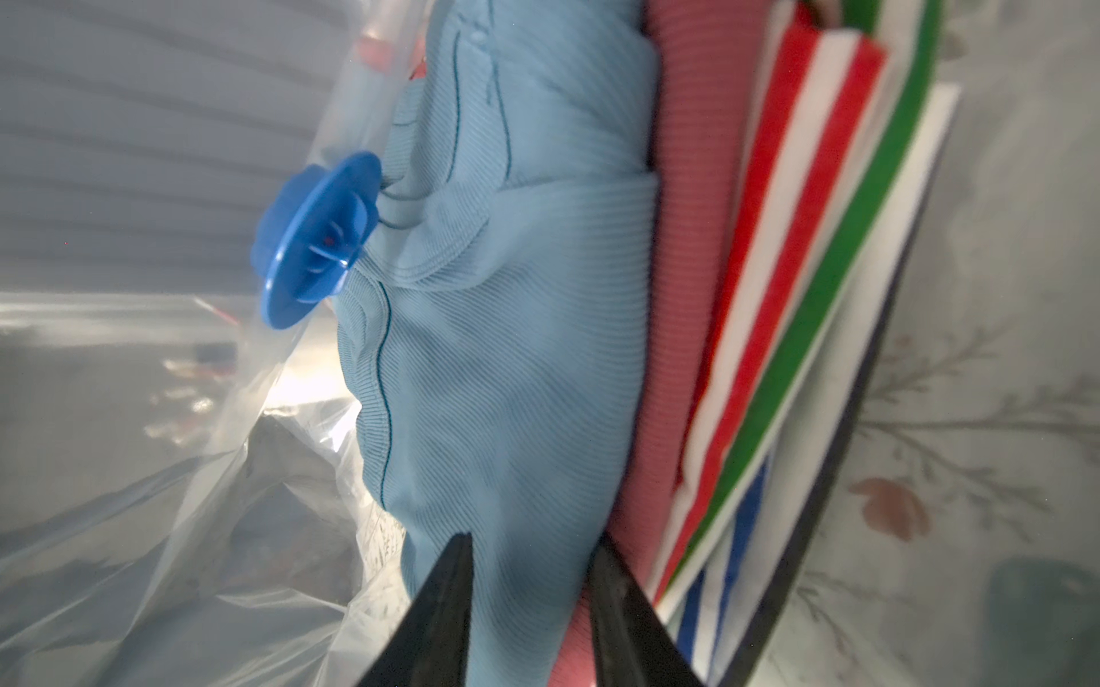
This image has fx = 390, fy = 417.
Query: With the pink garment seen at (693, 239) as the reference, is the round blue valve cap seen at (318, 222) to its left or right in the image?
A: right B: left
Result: B
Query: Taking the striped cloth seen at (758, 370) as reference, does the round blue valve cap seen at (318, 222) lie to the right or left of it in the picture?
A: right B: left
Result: B
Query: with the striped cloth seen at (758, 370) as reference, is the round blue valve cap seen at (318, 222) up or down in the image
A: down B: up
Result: B
